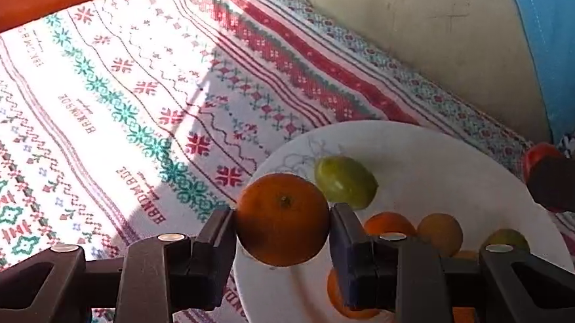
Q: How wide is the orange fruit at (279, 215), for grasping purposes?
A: That'd be about 2.7cm.
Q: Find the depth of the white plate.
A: Close to 29.8cm.
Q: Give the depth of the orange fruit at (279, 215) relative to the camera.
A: 13.6cm, roughly.
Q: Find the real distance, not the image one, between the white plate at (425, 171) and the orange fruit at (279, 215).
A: Estimated: 18.5cm.
